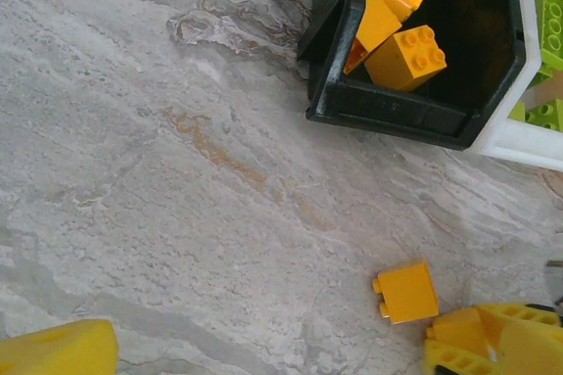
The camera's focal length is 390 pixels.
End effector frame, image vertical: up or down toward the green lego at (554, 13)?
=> up
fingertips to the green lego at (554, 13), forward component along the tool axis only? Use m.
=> about 0.276 m
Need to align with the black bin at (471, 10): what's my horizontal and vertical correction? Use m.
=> right: 0.111 m, up: 0.075 m
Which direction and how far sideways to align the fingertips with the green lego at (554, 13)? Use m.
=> right: 0.201 m
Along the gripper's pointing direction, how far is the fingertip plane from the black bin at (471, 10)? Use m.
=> about 0.219 m
